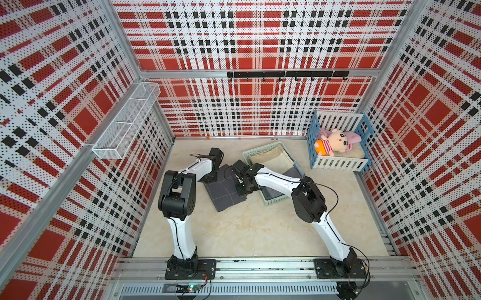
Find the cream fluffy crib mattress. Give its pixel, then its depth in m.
(357, 150), 1.049 m
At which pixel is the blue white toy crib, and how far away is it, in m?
(359, 122), 1.114 m
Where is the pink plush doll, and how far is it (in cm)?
(330, 141), 98.6 cm
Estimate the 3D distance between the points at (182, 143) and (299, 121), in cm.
80.0
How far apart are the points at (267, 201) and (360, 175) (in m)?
0.63
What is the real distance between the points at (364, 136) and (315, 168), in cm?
32.9
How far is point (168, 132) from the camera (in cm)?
119.7
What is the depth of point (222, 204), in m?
0.92
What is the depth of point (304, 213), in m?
0.58
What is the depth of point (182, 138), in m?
1.30
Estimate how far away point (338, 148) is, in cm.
99.3
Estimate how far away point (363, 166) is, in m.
1.02
